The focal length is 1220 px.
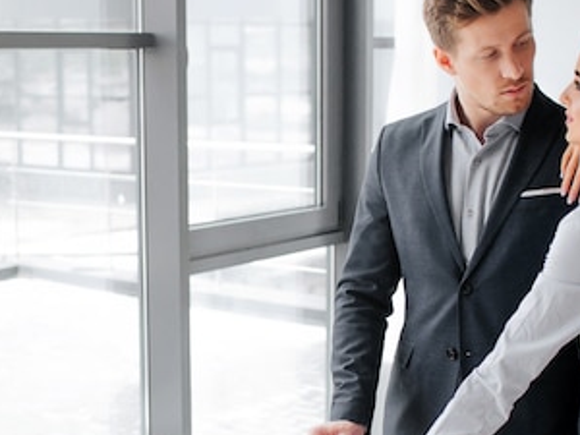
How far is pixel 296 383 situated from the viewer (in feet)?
13.4

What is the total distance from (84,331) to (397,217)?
110 cm

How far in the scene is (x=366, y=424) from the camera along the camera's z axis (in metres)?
2.31

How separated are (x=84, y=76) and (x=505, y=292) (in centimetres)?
135

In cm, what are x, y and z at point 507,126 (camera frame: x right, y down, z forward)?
(43, -18, 243)

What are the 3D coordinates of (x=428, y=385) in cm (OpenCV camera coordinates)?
(28, 34, 248)

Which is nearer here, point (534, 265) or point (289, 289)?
point (534, 265)

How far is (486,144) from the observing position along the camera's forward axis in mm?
2454

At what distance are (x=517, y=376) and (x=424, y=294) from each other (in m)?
0.56

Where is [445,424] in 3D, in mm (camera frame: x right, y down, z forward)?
(249, 332, 1962)

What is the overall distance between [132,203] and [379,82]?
4.03 feet

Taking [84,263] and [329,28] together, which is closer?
[84,263]

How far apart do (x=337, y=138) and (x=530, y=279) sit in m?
1.76

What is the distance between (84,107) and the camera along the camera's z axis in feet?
10.5

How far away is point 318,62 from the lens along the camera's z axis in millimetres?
3992

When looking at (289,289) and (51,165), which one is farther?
(289,289)

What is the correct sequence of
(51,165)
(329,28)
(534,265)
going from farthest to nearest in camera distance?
(329,28) > (51,165) > (534,265)

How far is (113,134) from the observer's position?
3.28 m

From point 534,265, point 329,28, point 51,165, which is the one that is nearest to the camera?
point 534,265

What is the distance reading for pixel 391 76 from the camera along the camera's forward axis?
4.22 meters

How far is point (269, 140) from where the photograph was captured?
3808 mm

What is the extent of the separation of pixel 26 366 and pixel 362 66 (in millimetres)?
1569

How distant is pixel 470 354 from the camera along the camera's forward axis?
2399 mm
